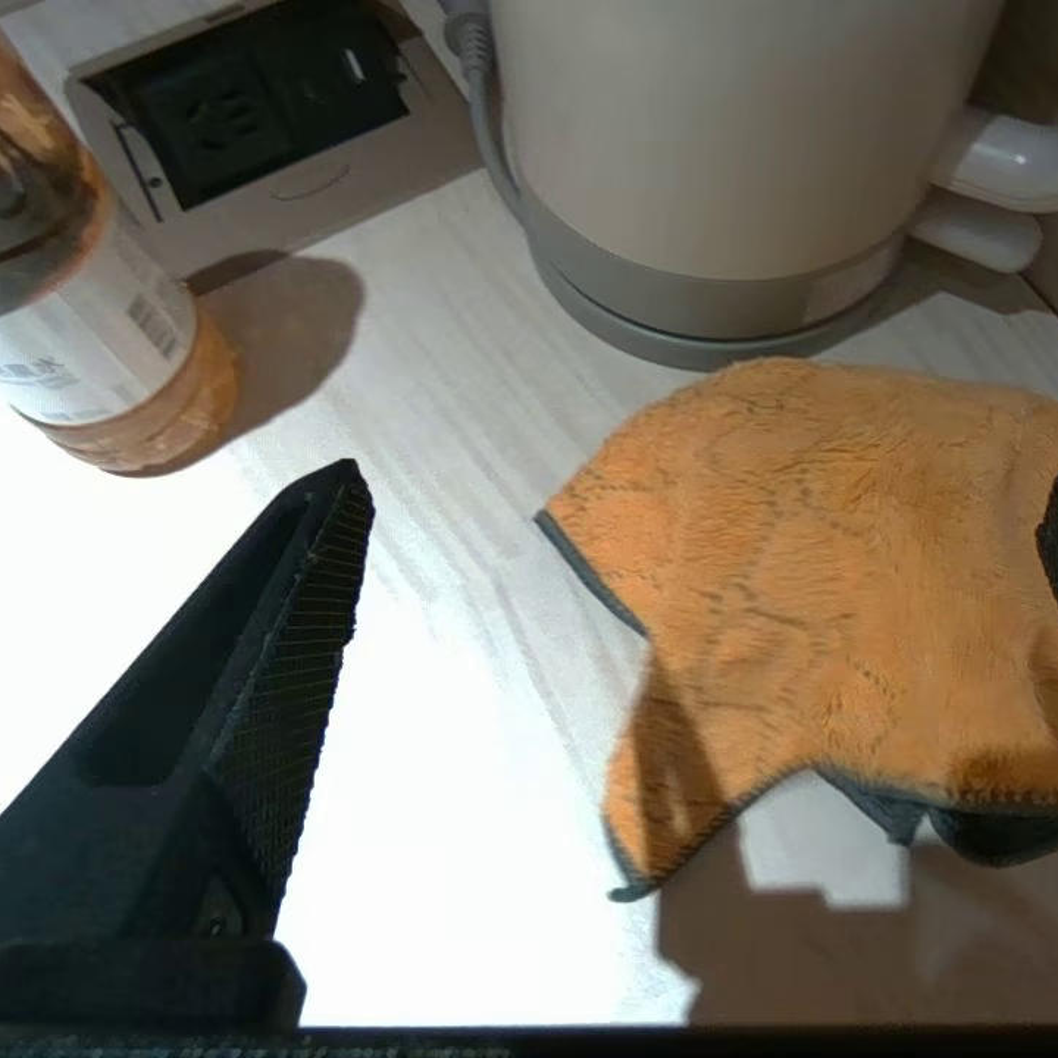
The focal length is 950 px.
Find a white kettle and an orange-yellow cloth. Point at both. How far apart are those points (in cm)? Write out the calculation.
White kettle: at (741, 134), depth ≈ 23.3 cm
Orange-yellow cloth: at (800, 516), depth ≈ 23.9 cm
Gap across the image ≈ 9.6 cm
Depth gap = 23.9 - 23.3 = 0.6 cm
Straight-line distance = √(gap across the image² + depth gap²) = √(9.6² + 0.6²) = 9.6 cm
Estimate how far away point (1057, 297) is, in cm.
31.9
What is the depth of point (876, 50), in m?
0.215
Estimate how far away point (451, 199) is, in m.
0.356
